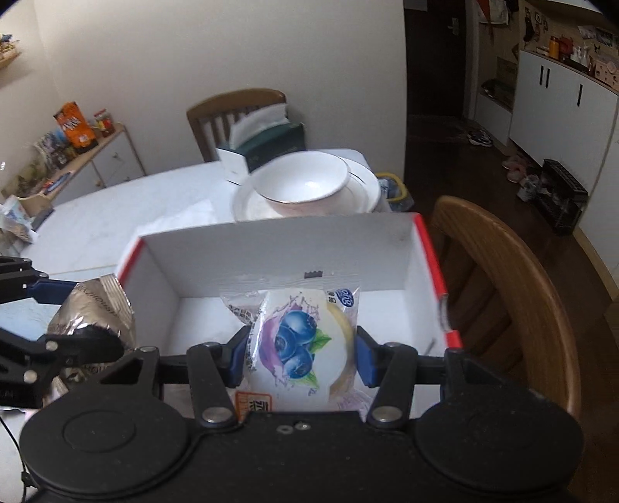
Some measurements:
Query: Estimate, in the real 3D scene, the distance from the spot at (84, 233) to the spot at (151, 301).
[1] 20.4 centimetres
[2] 29.2 centimetres
[3] 14.2 centimetres
[4] 41.9 centimetres
Result: [4]
Query: Estimate, in the real 3D scene, the distance from the spot at (483, 88) to the spot at (264, 353).
[1] 1367.0 centimetres
[2] 824.8 centimetres
[3] 497.6 centimetres
[4] 300.2 centimetres
Result: [4]
Query: Estimate, in the real 3D scene, the distance from the spot at (340, 115) to the spot at (446, 305).
[1] 114.9 centimetres
[2] 75.3 centimetres
Result: [1]
